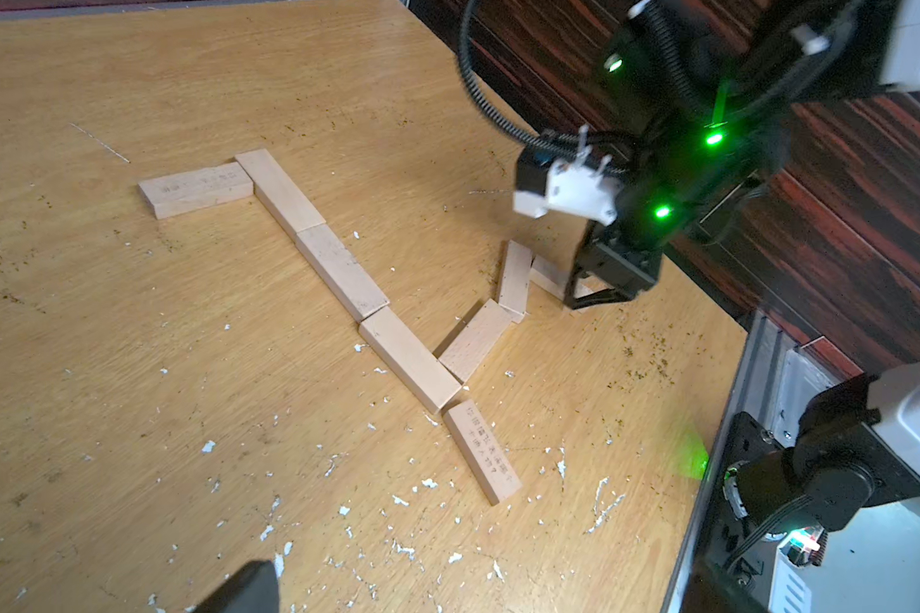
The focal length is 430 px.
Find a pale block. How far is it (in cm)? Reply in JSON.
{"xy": [390, 337], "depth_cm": 34.2}
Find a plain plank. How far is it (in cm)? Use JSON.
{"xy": [192, 189], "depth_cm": 33.5}
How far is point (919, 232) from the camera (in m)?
0.483
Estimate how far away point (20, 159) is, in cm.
30.6
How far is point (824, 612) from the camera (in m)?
0.395
